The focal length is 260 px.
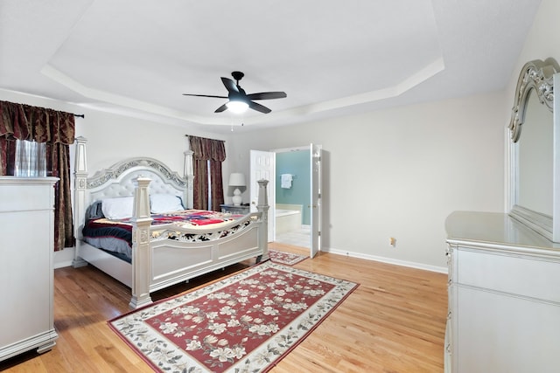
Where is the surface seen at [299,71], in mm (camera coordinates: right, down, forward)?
(226, -1326, 2939)

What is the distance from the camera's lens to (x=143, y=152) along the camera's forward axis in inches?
179

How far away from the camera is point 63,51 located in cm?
246

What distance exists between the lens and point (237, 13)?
1.92 m

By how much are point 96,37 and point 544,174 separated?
3.34m

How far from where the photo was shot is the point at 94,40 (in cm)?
226

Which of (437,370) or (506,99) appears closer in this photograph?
(437,370)

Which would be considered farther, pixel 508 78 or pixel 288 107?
pixel 288 107

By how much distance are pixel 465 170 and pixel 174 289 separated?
3895 millimetres

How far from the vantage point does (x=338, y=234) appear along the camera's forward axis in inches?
174

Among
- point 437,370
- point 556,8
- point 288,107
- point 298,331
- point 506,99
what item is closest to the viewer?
point 556,8

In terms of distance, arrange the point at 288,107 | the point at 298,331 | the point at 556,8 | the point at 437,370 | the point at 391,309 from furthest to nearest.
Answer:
the point at 288,107
the point at 391,309
the point at 298,331
the point at 437,370
the point at 556,8

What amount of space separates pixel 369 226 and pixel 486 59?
8.41 ft

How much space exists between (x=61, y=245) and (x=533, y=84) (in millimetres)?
5088

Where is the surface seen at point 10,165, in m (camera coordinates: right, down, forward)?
(-3.31, -0.26, 3.15)

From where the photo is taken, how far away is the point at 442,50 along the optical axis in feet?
7.19

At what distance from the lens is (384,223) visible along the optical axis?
3.96 metres

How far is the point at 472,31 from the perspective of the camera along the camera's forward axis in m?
1.88

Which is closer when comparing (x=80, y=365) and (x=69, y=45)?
(x=80, y=365)

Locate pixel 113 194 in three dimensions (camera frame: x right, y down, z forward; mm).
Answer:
(-2677, 126, 4113)

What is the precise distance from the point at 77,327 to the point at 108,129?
9.93 ft

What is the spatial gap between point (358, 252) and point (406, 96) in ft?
8.04

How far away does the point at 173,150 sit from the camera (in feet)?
16.3
